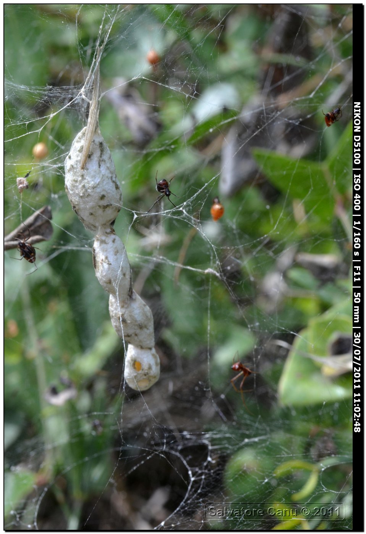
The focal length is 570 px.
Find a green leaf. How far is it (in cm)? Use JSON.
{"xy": [311, 371], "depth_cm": 11.8}
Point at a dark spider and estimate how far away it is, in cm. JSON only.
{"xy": [26, 251], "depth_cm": 9.7}
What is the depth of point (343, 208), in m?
0.13
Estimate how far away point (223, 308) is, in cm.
13.4
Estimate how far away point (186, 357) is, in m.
0.13
